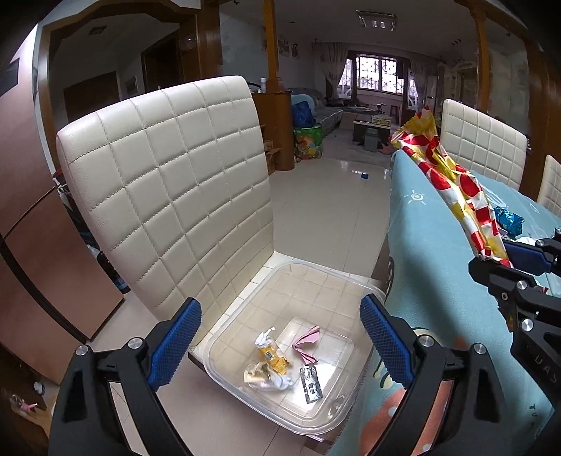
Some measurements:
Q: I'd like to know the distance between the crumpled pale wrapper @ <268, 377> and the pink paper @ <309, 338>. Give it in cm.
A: Approximately 12.7 cm.
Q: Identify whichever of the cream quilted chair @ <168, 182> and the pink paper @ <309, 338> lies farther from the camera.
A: I'd go with the pink paper.
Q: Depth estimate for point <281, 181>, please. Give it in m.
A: It's about 2.082 m away.
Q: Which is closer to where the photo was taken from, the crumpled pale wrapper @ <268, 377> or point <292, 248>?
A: Should be the crumpled pale wrapper @ <268, 377>.
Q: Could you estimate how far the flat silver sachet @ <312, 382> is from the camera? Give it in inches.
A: Approximately 13.5 in.
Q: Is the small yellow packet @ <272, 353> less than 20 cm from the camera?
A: No.
